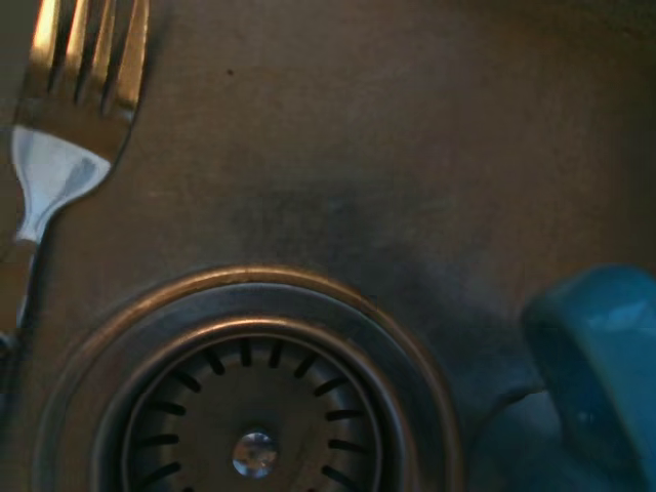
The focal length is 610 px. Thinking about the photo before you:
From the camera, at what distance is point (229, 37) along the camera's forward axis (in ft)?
0.484

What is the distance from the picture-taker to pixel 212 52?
0.147 meters

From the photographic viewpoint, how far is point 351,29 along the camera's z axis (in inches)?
5.94

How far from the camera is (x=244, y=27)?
0.148m

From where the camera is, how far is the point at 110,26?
0.142m

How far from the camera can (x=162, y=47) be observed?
0.478 feet

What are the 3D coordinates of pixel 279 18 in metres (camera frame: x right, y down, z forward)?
(-0.014, -0.056, 0.149)

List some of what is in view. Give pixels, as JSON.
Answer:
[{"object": "fork", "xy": [75, 114]}, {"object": "mug", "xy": [600, 359]}, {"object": "drain", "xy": [247, 401]}]

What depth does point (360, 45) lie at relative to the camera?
0.497 feet

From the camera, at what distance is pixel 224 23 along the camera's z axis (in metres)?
0.147
